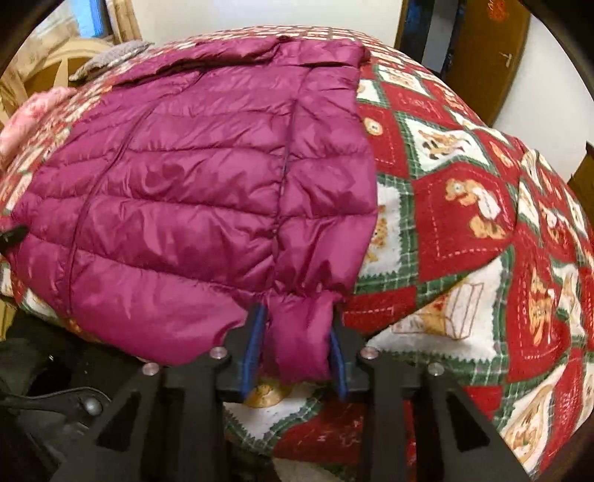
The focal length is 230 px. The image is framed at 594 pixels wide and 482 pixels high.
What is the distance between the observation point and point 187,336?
0.348ft

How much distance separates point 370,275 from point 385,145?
115 mm

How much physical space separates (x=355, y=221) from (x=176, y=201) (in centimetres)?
11.6

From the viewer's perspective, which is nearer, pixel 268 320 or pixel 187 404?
pixel 187 404

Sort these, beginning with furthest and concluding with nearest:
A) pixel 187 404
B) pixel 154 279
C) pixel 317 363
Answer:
pixel 154 279
pixel 317 363
pixel 187 404

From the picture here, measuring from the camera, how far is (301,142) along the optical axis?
146 mm

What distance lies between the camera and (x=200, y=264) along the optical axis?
0.124m

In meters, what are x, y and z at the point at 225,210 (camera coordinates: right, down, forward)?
(-0.041, -0.026, 0.133)

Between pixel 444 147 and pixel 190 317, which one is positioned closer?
pixel 190 317

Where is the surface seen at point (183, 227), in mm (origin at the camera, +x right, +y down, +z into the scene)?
(-66, -15, 126)

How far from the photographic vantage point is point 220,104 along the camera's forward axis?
177 mm

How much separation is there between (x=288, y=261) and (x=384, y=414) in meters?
0.086

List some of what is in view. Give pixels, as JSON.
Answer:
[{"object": "blanket", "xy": [463, 207]}]

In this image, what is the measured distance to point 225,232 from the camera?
125 millimetres

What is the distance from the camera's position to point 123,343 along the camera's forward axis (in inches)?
4.21

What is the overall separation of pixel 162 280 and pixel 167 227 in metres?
0.033

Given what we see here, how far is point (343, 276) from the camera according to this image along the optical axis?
0.365 feet

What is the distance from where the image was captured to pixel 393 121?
0.183 meters
